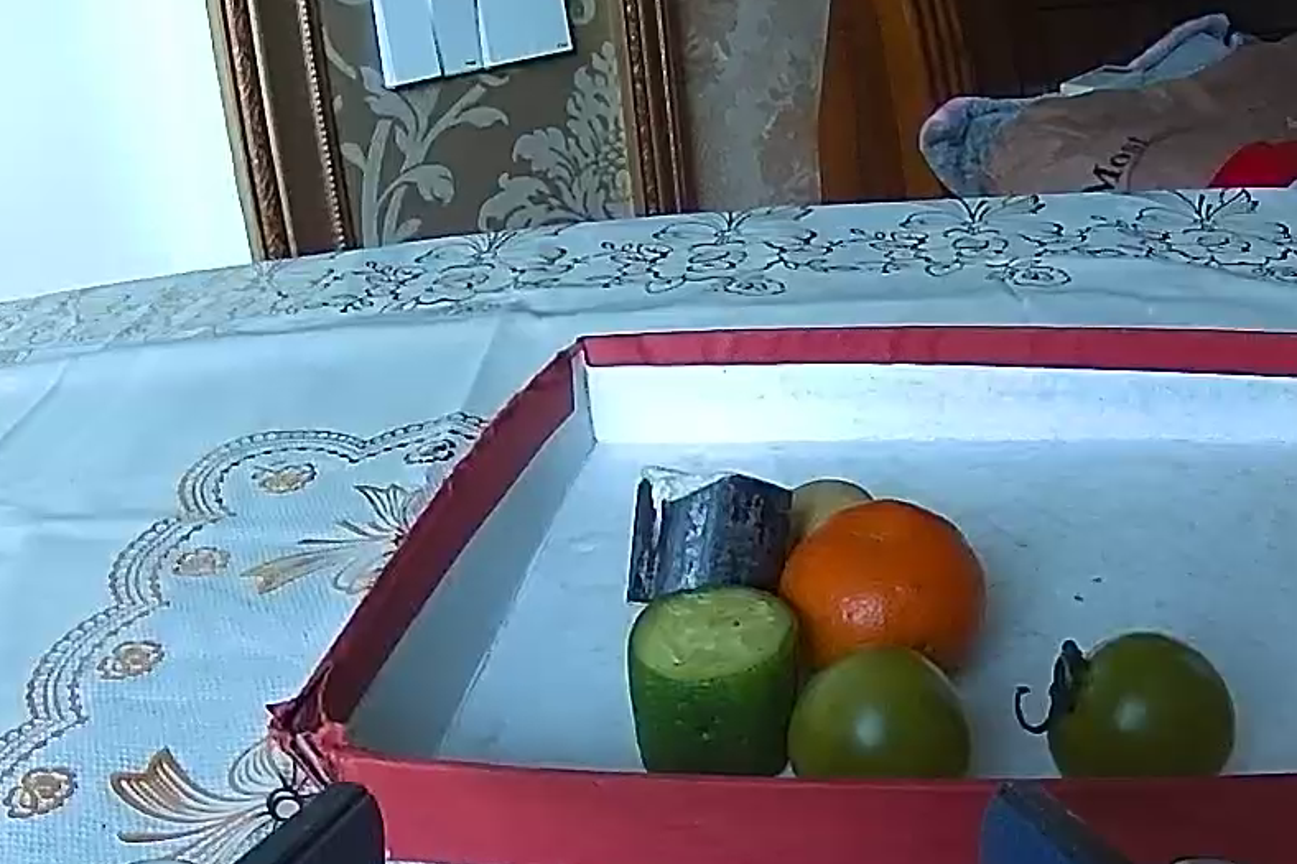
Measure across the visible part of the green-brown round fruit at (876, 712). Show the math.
Physical size ≈ 3.1 cm
Endpoints: (792, 712), (963, 712)
Apparent size = 963 - 792 = 171 px
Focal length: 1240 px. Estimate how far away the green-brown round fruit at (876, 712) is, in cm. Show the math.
Depth = focal length · physical size / apparent size = 1240 · 3.1 / 171 = 22.5 cm
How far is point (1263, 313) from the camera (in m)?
0.443
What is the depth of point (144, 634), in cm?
30.9
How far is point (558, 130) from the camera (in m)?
1.007
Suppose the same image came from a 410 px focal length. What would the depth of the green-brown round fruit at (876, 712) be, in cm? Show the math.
Depth = focal length · physical size / apparent size = 410 · 3.1 / 171 = 7.4 cm
